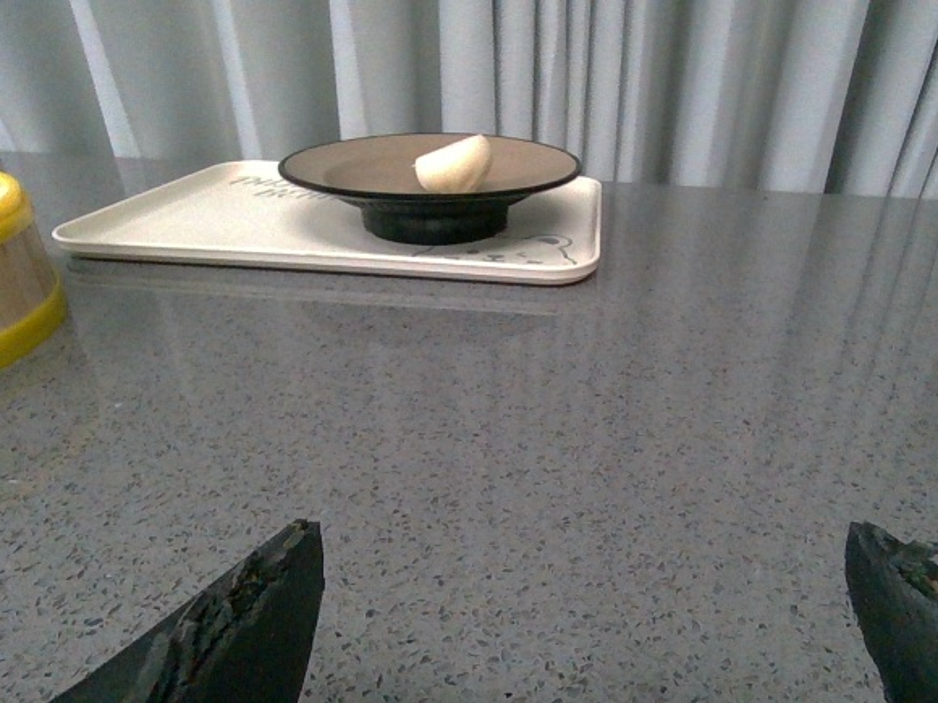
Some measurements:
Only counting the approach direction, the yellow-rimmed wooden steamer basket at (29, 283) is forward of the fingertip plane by twenty-three centimetres.
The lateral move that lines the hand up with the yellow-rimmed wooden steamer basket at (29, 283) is twenty-six centimetres to the left.
